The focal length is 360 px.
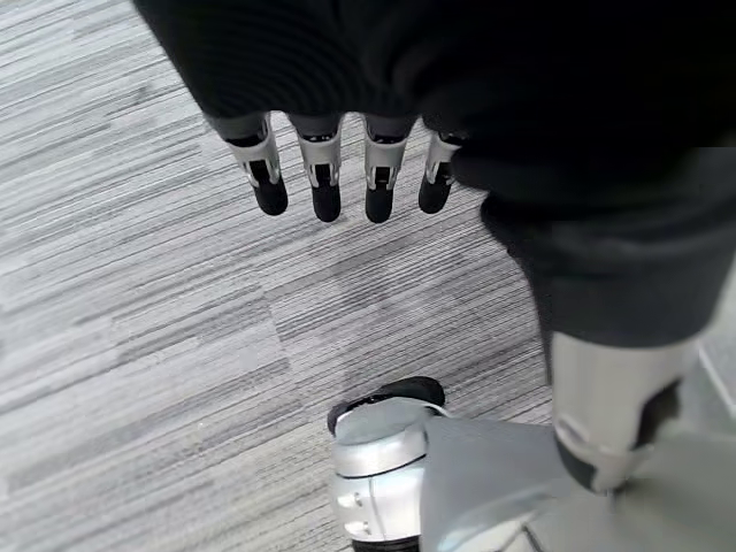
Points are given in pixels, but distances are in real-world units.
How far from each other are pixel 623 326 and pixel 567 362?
0.027 m

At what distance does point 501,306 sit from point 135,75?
3.037 feet

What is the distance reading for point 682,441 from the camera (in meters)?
0.176

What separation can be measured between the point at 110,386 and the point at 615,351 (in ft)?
2.376

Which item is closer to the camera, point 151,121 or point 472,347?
point 472,347

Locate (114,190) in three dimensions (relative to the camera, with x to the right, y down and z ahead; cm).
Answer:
(-51.3, -20.9, 70.9)

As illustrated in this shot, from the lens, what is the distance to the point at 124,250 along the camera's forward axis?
2.184 ft

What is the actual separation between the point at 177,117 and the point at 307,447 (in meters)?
0.705

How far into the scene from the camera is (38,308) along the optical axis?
649mm

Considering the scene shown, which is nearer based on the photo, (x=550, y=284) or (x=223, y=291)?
(x=550, y=284)

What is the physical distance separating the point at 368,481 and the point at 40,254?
79.1cm

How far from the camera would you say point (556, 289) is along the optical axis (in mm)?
63

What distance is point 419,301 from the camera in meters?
0.597

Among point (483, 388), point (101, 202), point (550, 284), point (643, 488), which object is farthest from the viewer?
point (101, 202)

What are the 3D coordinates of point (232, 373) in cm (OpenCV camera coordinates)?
(-23.3, 12.4, 58.7)

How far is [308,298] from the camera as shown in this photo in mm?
611

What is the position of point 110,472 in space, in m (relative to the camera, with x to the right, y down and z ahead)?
(-0.413, 0.274, 0.563)

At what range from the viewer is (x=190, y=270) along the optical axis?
25.26 inches

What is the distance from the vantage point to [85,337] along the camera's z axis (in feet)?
2.048

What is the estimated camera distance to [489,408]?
54.1 cm

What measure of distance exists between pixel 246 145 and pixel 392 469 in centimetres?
22.3

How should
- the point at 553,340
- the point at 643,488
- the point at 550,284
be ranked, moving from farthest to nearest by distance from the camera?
the point at 643,488 → the point at 553,340 → the point at 550,284
